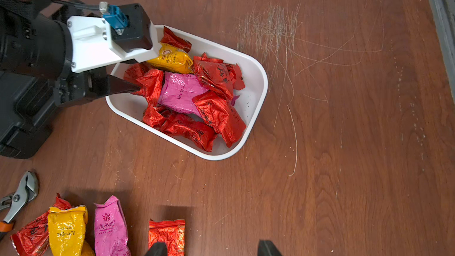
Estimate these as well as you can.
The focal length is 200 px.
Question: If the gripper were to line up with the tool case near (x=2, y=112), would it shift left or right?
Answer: Left!

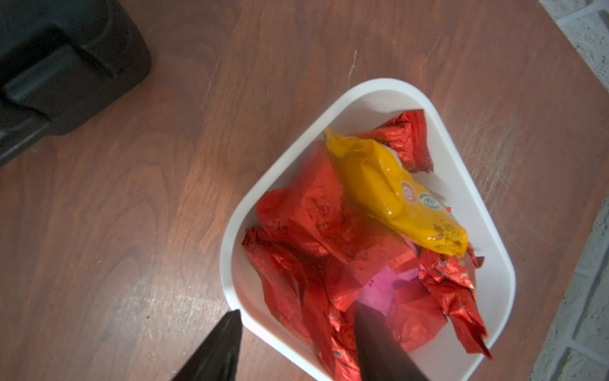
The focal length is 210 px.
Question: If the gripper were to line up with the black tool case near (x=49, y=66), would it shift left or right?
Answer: Left!

